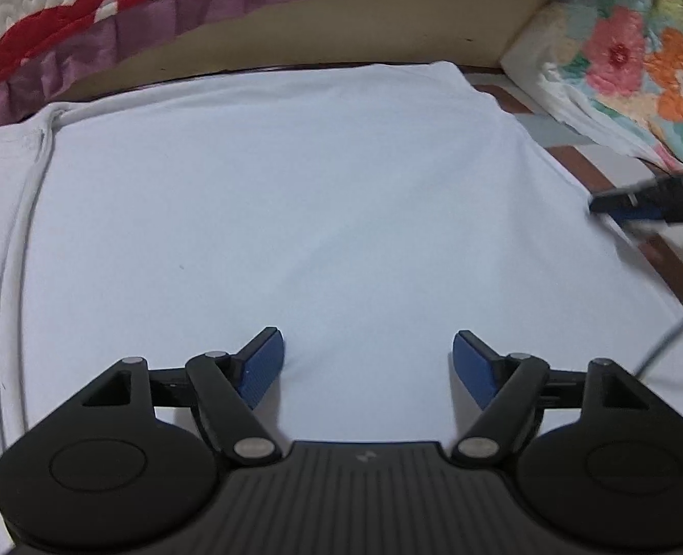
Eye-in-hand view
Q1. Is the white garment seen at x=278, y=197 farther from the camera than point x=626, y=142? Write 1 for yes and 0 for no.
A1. 0

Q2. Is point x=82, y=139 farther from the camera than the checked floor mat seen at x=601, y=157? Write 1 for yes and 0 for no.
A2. 0

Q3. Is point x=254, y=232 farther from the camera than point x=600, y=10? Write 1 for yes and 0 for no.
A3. 0

